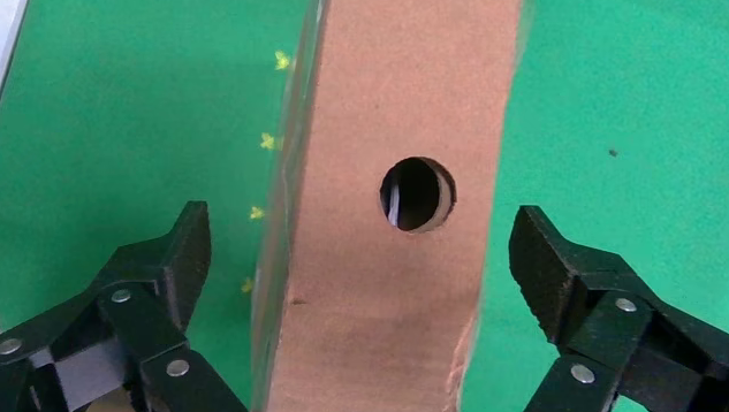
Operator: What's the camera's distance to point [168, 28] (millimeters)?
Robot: 366 millimeters
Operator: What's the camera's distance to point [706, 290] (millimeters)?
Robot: 429 millimeters
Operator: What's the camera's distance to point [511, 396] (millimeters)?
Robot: 408 millimeters
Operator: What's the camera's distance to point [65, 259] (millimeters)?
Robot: 355 millimeters
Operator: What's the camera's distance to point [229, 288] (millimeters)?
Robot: 373 millimeters
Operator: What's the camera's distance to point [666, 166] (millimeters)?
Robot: 423 millimeters
